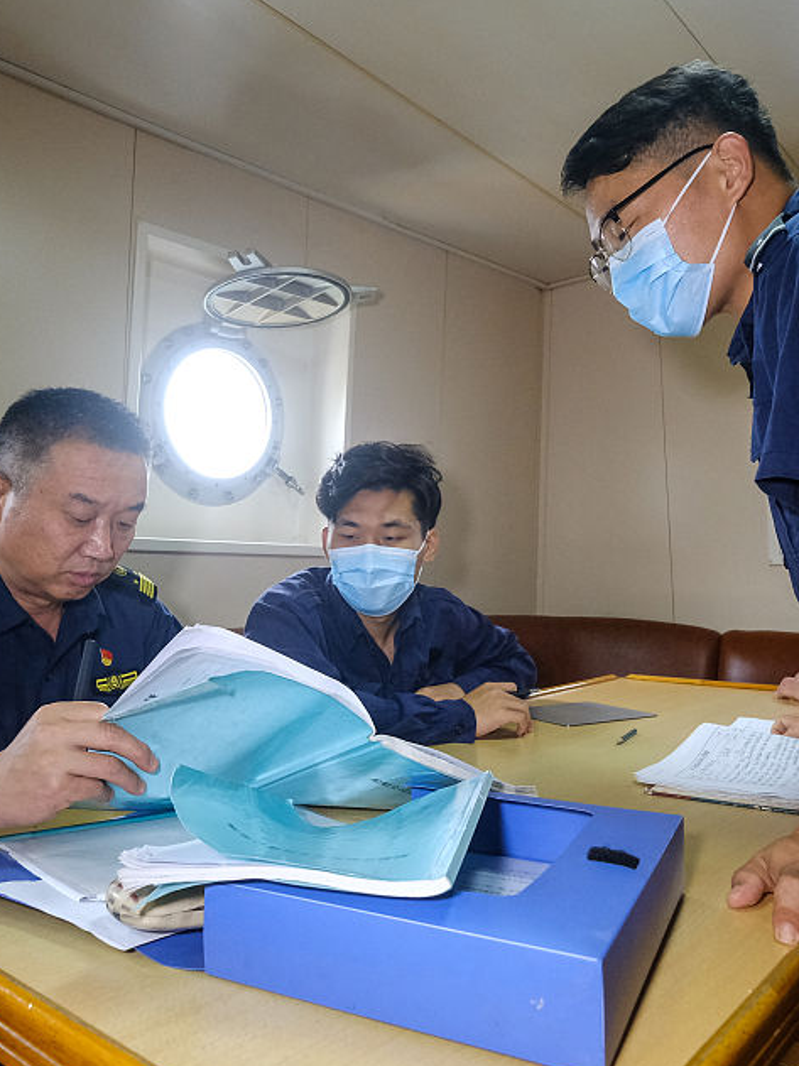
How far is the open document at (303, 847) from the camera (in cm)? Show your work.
Edge pixels: (123, 854), (466, 856)
True span ≈ 26.3 cm
Span in pixels = √((466 − 123)² + (856 − 854)²) = 343 px
Focal length ≈ 840 px
Distance = focal length × true span / span in pixels = 840 × 26.3 / 343 = 64.4 cm
